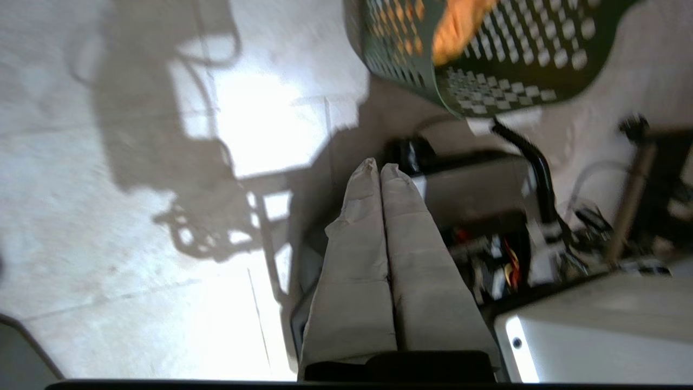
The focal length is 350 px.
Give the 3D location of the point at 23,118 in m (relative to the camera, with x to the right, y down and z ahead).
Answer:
(-0.493, -0.116, 0.536)

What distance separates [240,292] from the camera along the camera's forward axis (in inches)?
29.92

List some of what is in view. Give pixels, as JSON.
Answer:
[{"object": "basket", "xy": [487, 92]}]

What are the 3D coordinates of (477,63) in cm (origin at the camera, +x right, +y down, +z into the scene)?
(24.9, -24.8, 66.2)

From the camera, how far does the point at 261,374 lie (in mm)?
852

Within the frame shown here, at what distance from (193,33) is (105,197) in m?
0.319

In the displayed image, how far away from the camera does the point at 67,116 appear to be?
553 millimetres

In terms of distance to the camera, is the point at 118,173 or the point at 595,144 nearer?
the point at 118,173

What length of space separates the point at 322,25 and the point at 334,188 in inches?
12.28

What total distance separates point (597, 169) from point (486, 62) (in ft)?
2.061

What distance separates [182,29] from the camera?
568 millimetres

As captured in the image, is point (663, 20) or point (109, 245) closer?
point (109, 245)

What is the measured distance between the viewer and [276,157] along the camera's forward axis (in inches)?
27.00

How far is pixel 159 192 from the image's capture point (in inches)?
25.07

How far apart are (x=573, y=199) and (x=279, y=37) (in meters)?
0.925

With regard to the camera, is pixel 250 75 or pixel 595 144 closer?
pixel 250 75

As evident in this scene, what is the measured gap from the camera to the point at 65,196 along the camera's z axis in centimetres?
58.9

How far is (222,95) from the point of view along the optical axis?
61.9cm
